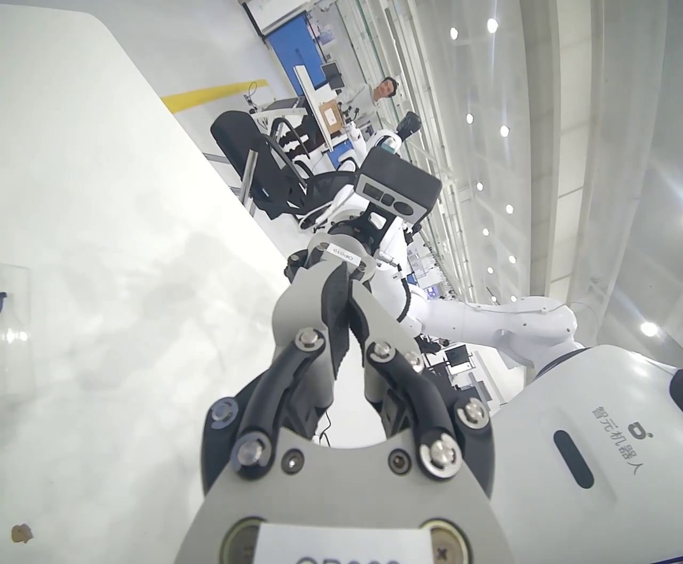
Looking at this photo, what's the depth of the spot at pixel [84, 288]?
233 mm
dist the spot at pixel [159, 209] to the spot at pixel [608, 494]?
677 mm
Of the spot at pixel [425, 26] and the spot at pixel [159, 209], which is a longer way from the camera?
the spot at pixel [425, 26]
